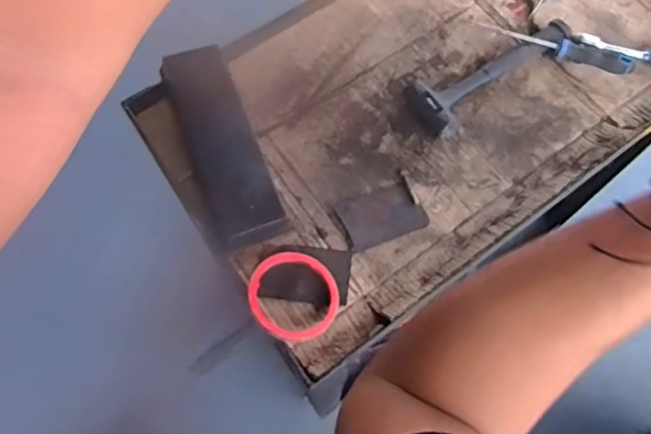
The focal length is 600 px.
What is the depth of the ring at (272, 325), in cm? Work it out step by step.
Edges: (246, 297), (340, 297)
Real size: about 11.4 cm
Size in pixels = 340 - 246 = 94 px
Depth = focal length * real size / size in pixels = 600 * 11.4 / 94 = 72.8 cm
